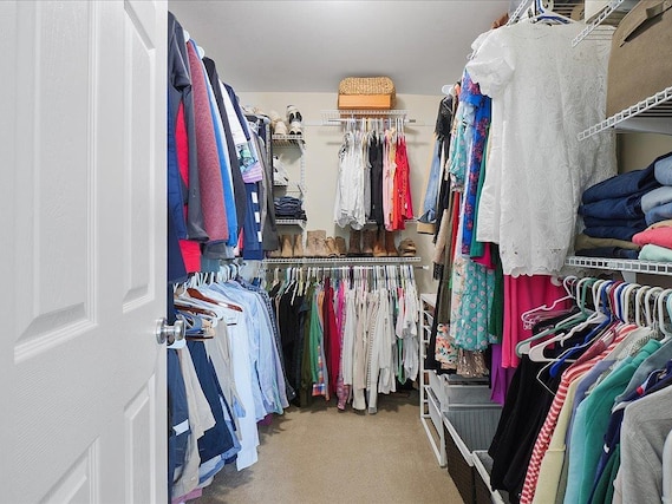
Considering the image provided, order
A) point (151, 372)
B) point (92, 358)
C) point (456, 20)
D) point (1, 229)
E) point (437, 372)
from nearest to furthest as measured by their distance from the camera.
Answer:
point (1, 229) < point (92, 358) < point (151, 372) < point (437, 372) < point (456, 20)

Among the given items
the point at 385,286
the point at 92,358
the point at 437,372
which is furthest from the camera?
the point at 385,286

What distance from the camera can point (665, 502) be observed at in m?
0.70

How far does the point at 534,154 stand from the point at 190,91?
1.10 meters

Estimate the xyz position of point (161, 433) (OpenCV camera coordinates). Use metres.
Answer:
(-0.39, 0.40, 0.97)

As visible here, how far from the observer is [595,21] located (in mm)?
1173

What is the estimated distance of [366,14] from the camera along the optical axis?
7.93 feet

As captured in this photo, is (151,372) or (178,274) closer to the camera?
(151,372)

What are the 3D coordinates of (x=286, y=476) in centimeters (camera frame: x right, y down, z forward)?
(-25, 115, 220)

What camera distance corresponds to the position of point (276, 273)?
11.2 ft

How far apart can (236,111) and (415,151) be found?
2.02 metres

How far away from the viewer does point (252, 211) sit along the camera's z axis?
2081 mm

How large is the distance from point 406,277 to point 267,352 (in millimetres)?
1243

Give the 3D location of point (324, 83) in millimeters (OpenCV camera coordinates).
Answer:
(-92, -1347, 3424)

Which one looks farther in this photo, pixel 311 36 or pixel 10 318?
pixel 311 36

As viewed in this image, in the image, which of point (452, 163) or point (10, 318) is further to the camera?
point (452, 163)

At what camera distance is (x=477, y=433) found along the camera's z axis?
2.11m

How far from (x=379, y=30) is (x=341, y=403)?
2475 millimetres

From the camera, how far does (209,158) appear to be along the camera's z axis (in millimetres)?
1400

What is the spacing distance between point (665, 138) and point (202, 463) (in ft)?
6.53

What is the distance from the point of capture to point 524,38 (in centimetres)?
140

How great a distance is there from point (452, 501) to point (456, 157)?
59.7 inches

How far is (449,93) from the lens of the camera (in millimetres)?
2080
